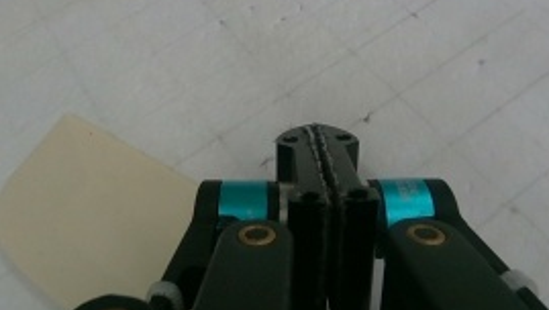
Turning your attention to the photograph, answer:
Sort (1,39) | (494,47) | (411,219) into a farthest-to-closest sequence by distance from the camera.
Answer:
1. (1,39)
2. (494,47)
3. (411,219)

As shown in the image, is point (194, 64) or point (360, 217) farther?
point (194, 64)

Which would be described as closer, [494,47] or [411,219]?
[411,219]

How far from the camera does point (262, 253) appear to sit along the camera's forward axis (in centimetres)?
6.1

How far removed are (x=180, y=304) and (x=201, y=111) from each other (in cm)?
7.2

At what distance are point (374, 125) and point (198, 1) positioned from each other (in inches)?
2.91

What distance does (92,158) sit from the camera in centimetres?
12.3

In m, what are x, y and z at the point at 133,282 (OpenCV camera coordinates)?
(-0.034, 0.030, 0.106)

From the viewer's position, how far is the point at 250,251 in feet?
0.20

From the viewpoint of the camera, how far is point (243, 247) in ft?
0.20

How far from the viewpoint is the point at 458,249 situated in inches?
2.45

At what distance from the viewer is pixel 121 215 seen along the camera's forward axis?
4.49 inches

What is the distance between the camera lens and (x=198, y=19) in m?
0.14

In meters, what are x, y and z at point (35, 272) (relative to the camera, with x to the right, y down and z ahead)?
(-0.059, 0.029, 0.109)

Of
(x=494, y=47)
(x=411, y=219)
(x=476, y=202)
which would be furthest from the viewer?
(x=494, y=47)

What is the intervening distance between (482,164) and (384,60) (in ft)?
0.13

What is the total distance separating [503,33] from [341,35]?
0.05m

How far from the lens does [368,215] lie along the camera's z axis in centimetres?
7.1

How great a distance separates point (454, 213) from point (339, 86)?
6.1 centimetres

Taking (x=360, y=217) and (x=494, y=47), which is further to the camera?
(x=494, y=47)

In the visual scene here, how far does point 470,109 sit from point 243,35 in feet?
0.23

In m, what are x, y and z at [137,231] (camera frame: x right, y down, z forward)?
(-0.035, 0.019, 0.112)

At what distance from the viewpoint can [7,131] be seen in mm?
130
